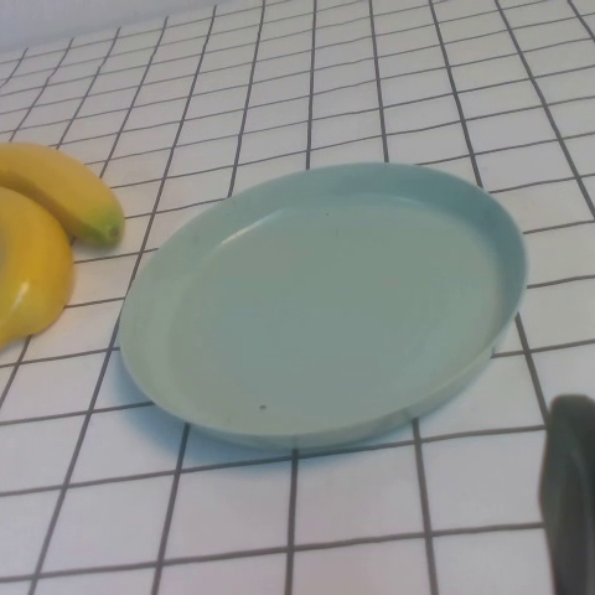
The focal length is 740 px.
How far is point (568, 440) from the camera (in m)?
0.11
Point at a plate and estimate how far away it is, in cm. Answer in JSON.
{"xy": [334, 300], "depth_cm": 34.4}
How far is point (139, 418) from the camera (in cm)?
31.7
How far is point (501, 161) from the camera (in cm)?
40.8
